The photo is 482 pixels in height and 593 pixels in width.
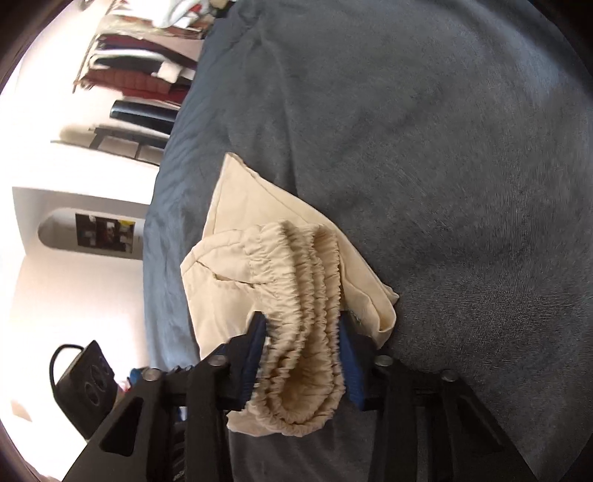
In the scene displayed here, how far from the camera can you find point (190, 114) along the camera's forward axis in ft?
1.959

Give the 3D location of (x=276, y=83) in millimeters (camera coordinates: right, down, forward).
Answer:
(-22, -165, 174)

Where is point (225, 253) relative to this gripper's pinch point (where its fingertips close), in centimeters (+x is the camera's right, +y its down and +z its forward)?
(-5.2, -3.8, 2.3)

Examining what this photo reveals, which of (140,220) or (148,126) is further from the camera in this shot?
(140,220)

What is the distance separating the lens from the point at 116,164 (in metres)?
1.304

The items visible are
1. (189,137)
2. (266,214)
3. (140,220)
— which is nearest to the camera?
(266,214)

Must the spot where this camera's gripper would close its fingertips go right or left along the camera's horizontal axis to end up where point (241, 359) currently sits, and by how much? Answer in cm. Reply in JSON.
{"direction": "left", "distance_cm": 2.3}

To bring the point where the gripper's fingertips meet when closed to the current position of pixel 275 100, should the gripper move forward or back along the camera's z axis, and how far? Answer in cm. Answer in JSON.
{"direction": "forward", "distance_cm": 3.9}

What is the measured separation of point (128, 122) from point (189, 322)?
5.311 ft

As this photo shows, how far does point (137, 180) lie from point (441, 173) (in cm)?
212.6

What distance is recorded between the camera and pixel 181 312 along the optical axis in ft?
1.057

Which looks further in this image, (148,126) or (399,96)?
(148,126)

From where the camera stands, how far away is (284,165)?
0.488ft

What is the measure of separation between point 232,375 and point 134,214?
370.0cm

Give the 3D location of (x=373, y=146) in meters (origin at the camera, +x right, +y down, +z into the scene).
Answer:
(0.036, -0.052, 0.097)

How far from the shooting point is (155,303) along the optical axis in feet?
1.937

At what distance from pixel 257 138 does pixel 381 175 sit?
0.137 meters

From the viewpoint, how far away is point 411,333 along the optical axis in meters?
0.077

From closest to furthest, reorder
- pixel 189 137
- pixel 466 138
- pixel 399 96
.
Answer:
pixel 466 138 → pixel 399 96 → pixel 189 137

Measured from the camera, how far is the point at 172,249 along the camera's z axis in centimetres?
41.8

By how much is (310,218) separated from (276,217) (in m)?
0.030

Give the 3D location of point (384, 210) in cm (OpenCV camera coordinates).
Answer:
(3.6, -1.9, 9.1)

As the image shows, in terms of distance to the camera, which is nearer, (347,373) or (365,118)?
(347,373)

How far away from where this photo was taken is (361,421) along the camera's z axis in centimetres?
8.5

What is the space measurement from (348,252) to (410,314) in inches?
1.58

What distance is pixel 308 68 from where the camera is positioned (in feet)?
0.450

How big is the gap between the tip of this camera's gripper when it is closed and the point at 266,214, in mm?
72
